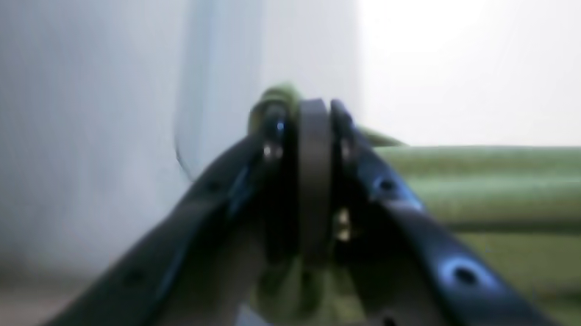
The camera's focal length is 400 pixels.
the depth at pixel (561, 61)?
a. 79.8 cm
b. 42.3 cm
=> b. 42.3 cm
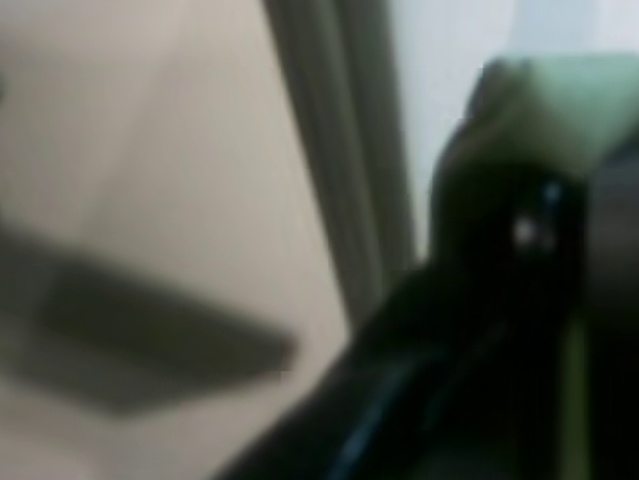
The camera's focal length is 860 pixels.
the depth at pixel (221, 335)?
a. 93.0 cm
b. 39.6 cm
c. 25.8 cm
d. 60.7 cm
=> d. 60.7 cm
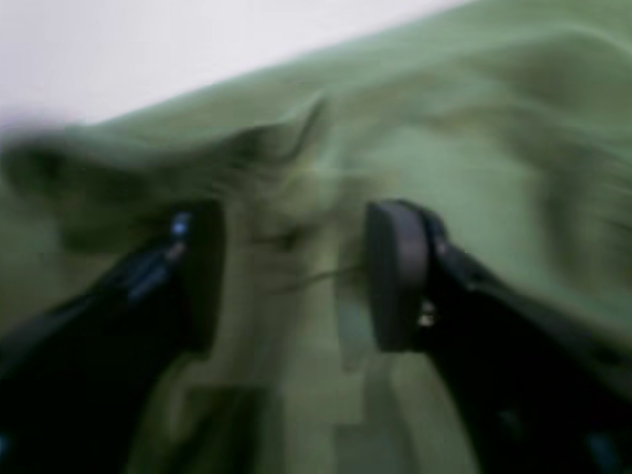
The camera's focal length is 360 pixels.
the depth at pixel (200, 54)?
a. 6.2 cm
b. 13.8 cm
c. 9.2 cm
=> b. 13.8 cm
